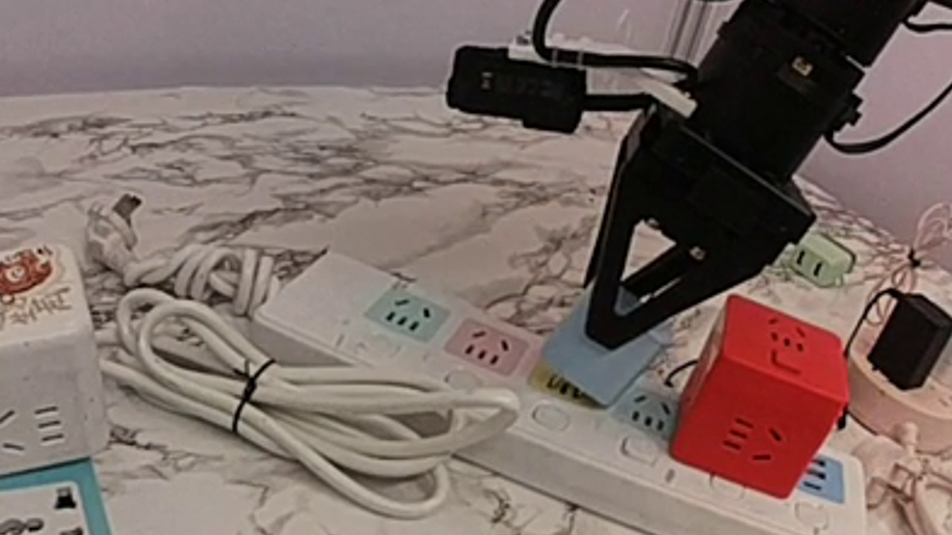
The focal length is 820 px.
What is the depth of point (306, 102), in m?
0.686
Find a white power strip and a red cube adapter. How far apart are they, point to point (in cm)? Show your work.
White power strip: at (597, 458), depth ≈ 34.0 cm
Red cube adapter: at (764, 403), depth ≈ 32.6 cm
Difference across the image ≈ 7.3 cm
Depth difference = 34.0 − 32.6 = 1.4 cm
Total distance = √(difference across the image² + depth difference²) = √(7.3² + 1.4²) = 7.4 cm
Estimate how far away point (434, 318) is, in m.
0.397
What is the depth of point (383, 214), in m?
0.547
